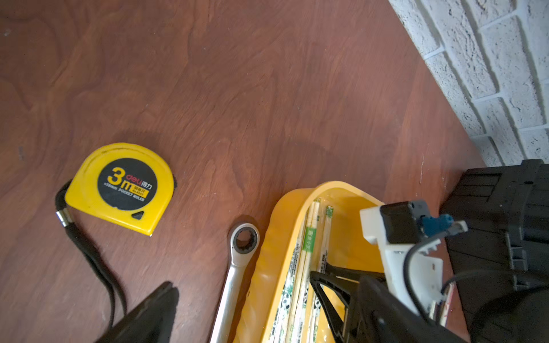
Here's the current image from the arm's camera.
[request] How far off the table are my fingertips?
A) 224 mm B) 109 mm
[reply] B) 109 mm
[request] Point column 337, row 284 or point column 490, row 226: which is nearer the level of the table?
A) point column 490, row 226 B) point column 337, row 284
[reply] B) point column 337, row 284
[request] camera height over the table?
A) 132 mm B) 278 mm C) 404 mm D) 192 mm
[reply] D) 192 mm
